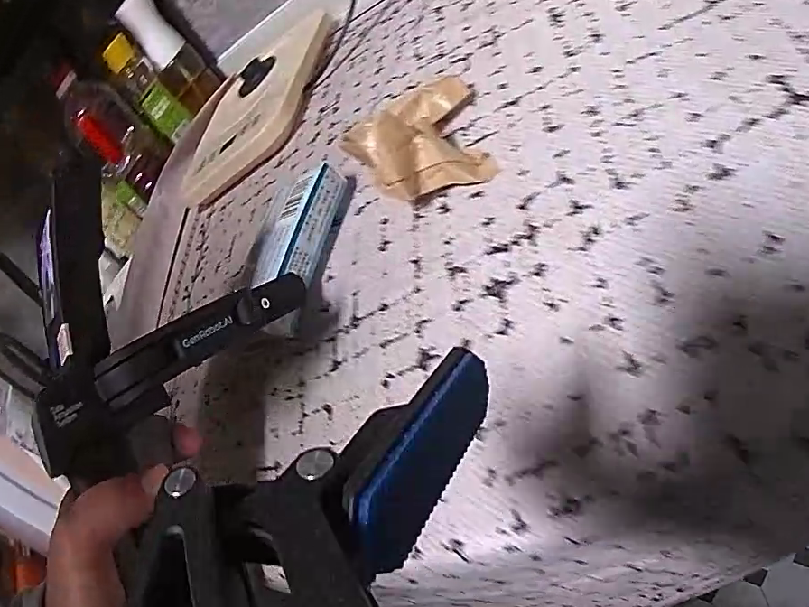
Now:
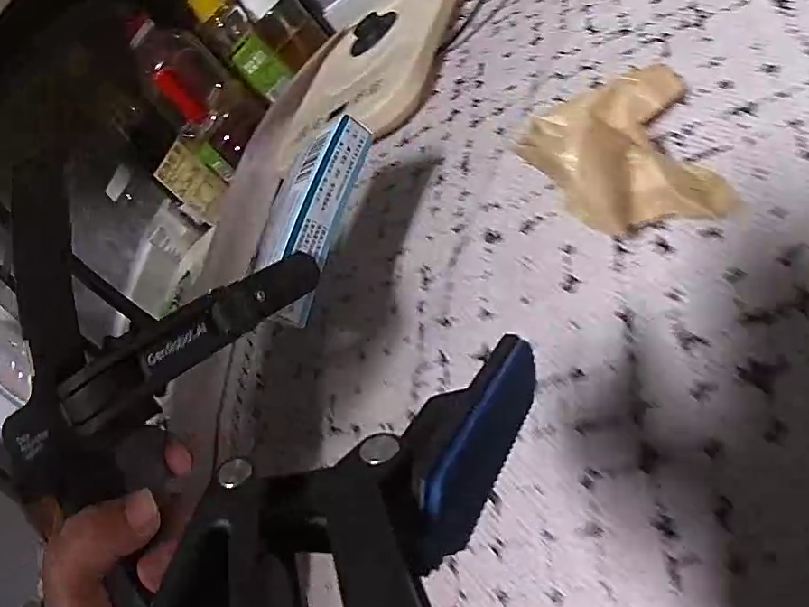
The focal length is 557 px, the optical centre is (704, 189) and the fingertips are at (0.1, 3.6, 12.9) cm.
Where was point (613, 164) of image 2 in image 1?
[402, 149]
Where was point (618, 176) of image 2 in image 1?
[409, 159]
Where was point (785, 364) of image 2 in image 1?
[515, 279]
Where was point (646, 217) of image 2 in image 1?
[430, 188]
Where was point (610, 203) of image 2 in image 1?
[403, 179]
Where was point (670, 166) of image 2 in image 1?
[448, 149]
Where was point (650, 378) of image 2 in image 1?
[428, 302]
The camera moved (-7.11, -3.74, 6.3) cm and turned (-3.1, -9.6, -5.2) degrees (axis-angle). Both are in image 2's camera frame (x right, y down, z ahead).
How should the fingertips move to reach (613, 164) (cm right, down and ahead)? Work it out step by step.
In image 1: (402, 149)
Lens distortion: too large to triangulate
Depth ≈ 21.0 cm
Right of the camera = (x − centre x) × depth / focal length = (613 − 704) × 21.0 / 557 = -3.4 cm
Down from the camera = (y − centre y) × depth / focal length = (164 − 189) × 21.0 / 557 = -0.9 cm
From the fingertips = (right, down, depth) − fingertips = (-3.4, -0.9, 21.0) − (0.1, 3.6, 12.9) = (-3.5, -4.5, 8.1) cm
Between the fingers? no
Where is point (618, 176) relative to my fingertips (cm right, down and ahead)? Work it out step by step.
In image 1: (409, 159)
Lens distortion: too large to triangulate
Depth ≈ 21.0 cm
Right of the camera = (x − centre x) × depth / focal length = (618 − 704) × 21.0 / 557 = -3.2 cm
Down from the camera = (y − centre y) × depth / focal length = (176 − 189) × 21.0 / 557 = -0.5 cm
From the fingertips = (right, down, depth) − fingertips = (-3.2, -0.5, 21.0) − (0.1, 3.6, 12.9) = (-3.3, -4.1, 8.1) cm
Between the fingers? no
